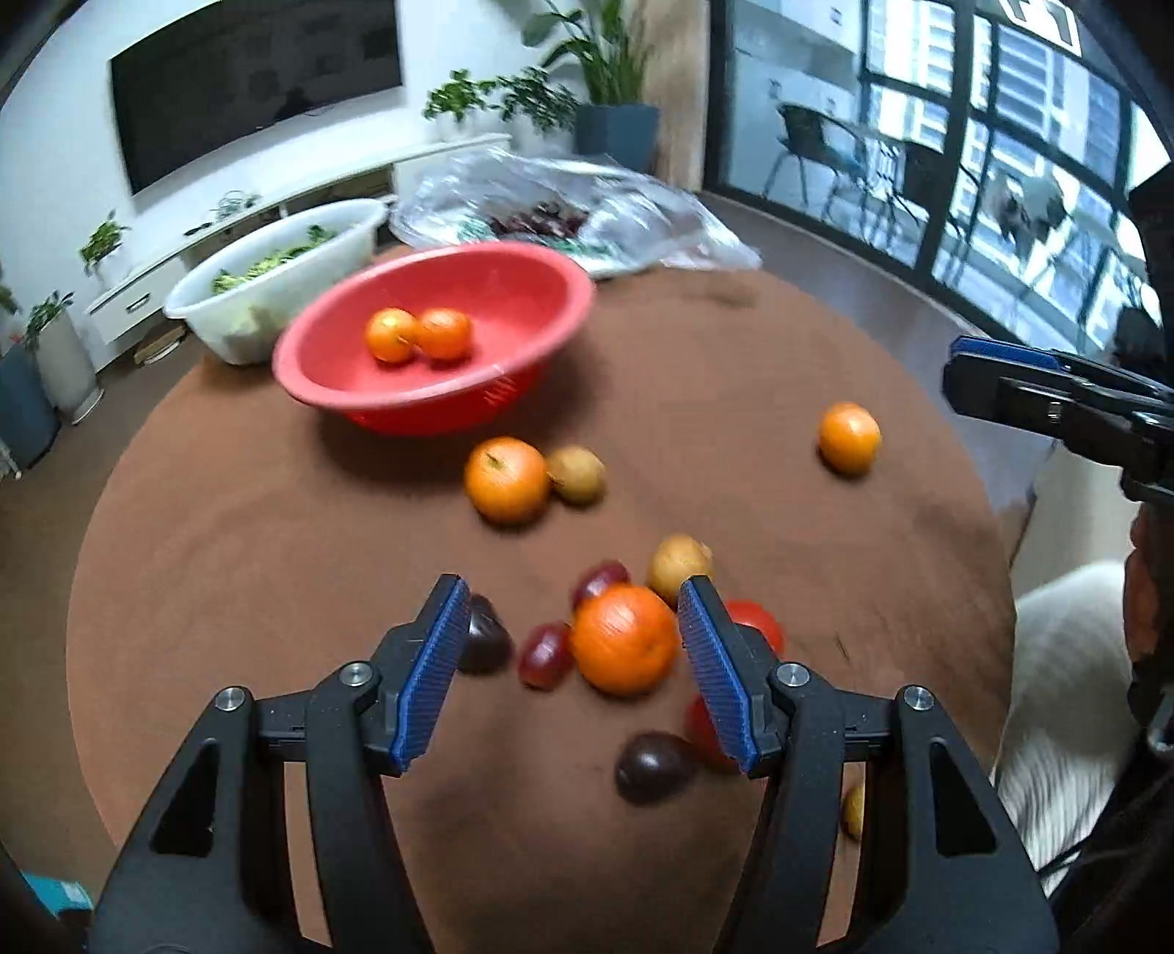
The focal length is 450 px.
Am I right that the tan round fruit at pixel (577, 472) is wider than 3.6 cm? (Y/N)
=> N.
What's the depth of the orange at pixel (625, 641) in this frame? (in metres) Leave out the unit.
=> 0.141
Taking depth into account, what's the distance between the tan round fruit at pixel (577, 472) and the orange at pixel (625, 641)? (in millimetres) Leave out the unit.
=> 89
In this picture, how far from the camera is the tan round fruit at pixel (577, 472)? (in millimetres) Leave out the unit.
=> 209
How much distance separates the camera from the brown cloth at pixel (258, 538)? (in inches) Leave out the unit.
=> 8.2
